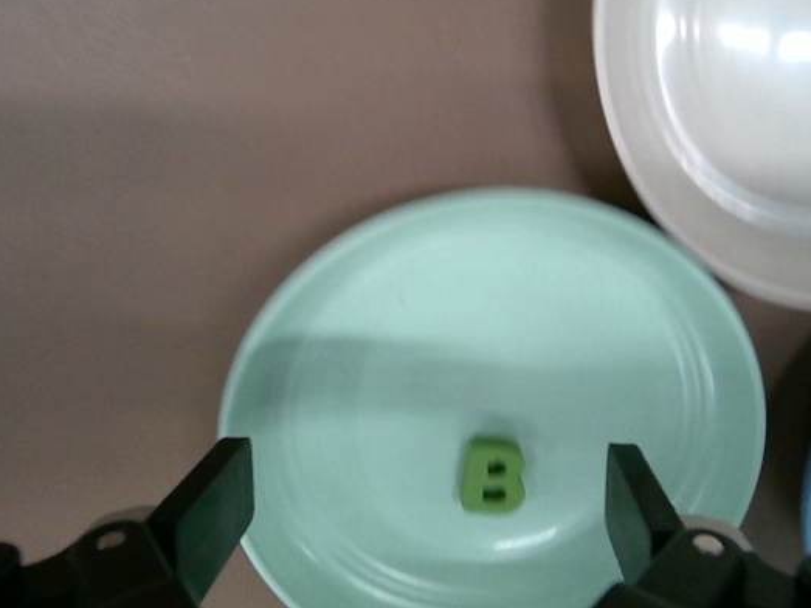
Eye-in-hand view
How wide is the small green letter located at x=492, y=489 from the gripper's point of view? 22 mm
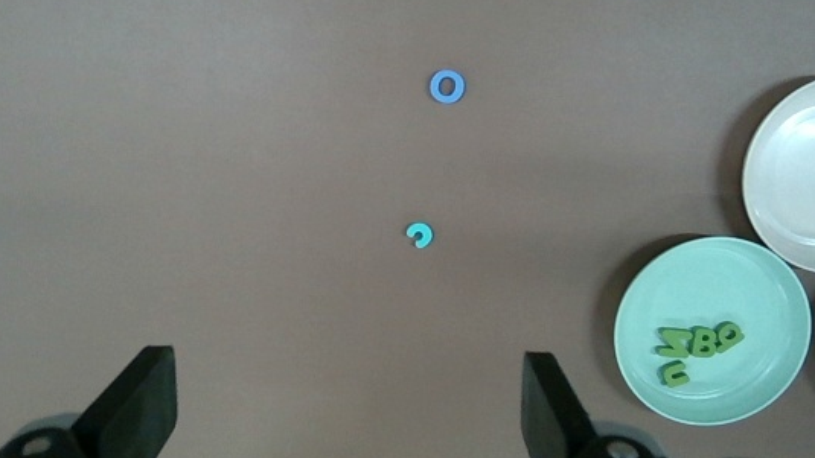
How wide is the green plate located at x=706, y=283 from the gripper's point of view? 198 mm
